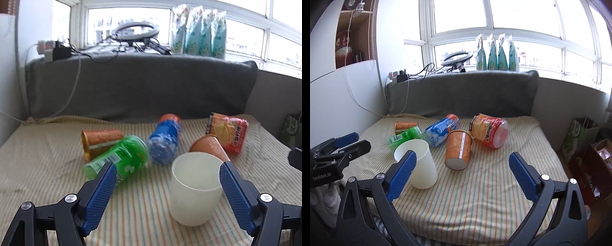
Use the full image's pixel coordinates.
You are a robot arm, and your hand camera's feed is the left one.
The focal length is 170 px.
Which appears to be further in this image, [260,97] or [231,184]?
[260,97]

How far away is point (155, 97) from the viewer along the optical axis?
539mm

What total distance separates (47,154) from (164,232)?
319 millimetres

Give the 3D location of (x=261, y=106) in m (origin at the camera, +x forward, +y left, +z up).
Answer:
(0.595, -0.457, 0.068)

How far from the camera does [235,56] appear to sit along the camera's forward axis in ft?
3.92

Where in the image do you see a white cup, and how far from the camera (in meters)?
(195, 196), 0.183 meters

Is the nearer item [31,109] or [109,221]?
[109,221]

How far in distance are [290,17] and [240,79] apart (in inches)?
58.66

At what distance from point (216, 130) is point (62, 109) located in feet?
1.56

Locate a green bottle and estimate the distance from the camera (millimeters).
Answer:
(119, 158), 287 millimeters

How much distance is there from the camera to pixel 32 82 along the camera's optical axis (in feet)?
1.55

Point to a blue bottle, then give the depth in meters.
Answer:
[165, 138], 0.332 meters

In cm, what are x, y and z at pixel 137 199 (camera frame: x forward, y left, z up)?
(27.1, 2.5, -13.0)

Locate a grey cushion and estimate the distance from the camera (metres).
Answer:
[141, 87], 0.520 metres

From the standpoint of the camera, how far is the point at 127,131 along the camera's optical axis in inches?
18.53

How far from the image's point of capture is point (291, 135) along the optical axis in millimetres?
598

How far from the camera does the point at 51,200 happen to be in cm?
24.5

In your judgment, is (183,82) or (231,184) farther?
(183,82)

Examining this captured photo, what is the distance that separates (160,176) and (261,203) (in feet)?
0.88

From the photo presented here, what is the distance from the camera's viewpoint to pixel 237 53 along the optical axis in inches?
48.32

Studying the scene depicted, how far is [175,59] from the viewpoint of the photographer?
496 mm
